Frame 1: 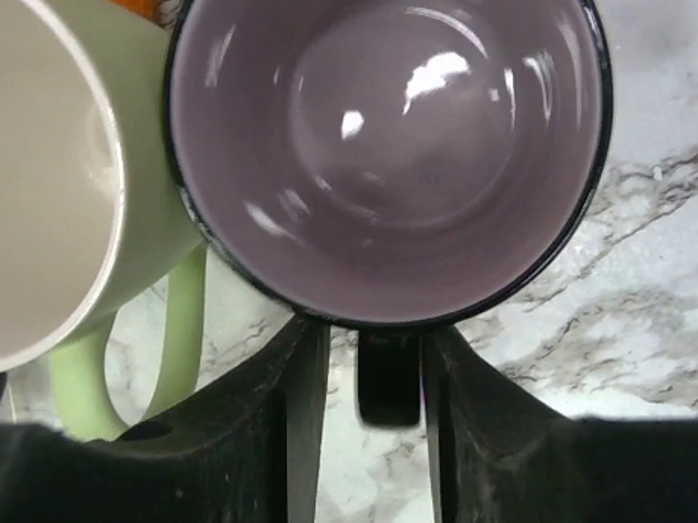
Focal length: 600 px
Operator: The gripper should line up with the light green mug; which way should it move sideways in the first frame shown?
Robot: Left.
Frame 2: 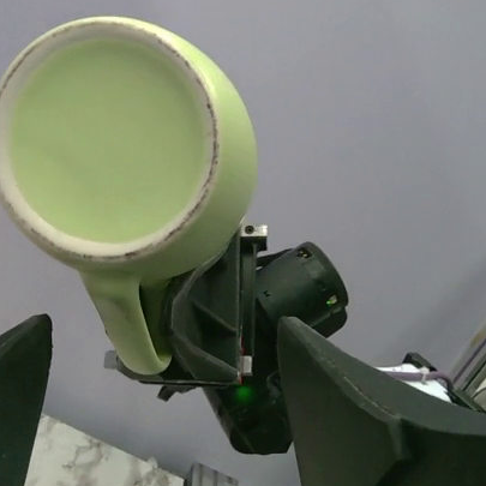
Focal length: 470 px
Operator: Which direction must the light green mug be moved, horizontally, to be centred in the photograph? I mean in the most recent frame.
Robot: Right.
